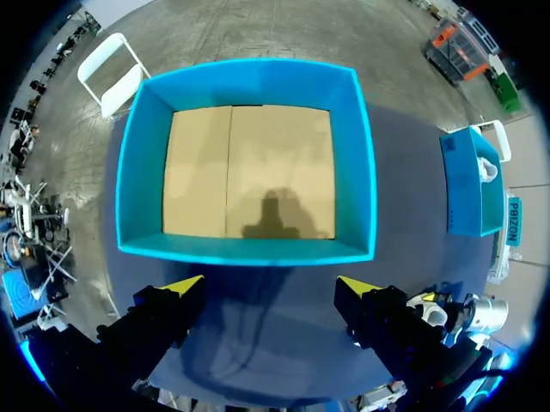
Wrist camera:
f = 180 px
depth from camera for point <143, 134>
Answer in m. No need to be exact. Approx. 0.24 m
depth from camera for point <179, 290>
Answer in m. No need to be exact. Approx. 0.08 m
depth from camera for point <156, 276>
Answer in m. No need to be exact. Approx. 0.34 m
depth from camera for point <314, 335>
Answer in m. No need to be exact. Approx. 0.35 m
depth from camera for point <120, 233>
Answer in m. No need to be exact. Approx. 0.20 m
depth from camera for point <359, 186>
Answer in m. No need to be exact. Approx. 0.24 m
